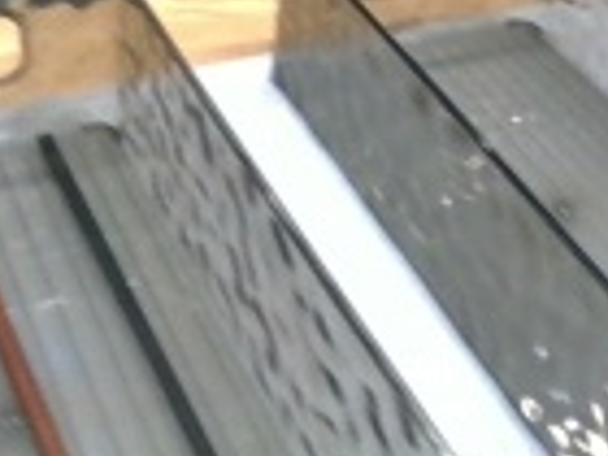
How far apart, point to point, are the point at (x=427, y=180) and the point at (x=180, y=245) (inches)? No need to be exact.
approximately 4 inches
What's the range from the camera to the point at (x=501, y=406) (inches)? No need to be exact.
approximately 12 inches
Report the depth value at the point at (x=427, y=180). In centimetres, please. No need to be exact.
approximately 32 centimetres
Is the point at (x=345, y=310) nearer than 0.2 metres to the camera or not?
no
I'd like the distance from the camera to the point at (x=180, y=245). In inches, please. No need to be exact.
approximately 14 inches
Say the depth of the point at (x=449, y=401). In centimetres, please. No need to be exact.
approximately 31 centimetres
